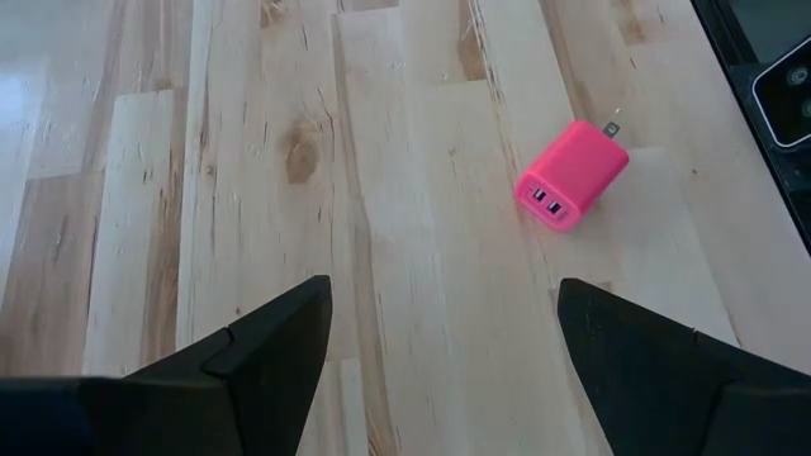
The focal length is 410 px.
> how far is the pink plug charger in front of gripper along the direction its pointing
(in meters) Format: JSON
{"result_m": 0.089}
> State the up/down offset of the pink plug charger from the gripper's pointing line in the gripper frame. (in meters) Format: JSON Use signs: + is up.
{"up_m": 0.021}
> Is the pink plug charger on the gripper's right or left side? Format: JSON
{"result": "right"}
